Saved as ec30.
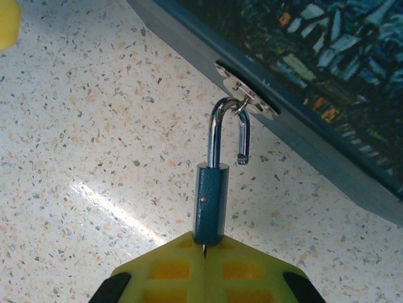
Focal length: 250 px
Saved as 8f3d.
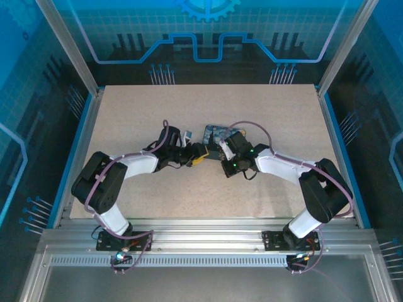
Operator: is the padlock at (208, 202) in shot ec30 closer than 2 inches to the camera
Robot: No
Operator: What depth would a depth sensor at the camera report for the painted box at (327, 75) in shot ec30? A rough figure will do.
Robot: Approximately 2 inches
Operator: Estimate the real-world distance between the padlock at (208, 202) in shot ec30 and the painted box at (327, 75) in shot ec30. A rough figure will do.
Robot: Approximately 2 inches
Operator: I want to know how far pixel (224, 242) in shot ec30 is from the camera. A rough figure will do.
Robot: Approximately 3 inches
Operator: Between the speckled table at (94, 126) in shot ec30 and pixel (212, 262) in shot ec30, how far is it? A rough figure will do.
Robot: Approximately 4 inches
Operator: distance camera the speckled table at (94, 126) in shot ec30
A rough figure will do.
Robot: Approximately 6 inches
